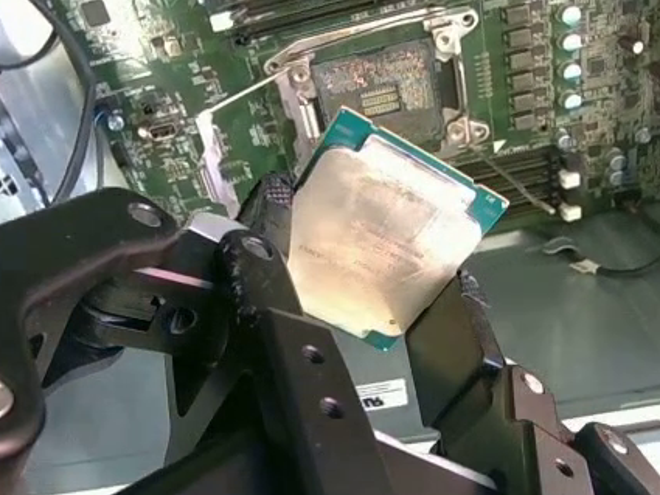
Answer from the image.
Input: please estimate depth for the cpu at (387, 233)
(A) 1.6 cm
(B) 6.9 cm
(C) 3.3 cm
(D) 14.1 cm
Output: D
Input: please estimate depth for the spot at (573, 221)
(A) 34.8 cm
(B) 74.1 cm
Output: A
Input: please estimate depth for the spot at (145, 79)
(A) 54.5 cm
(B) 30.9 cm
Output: B
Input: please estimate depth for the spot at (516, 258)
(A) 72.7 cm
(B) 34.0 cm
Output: B
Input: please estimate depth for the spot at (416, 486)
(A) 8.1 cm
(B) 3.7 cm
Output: A
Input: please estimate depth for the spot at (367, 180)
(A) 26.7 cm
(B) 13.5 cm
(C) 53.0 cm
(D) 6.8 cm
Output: B
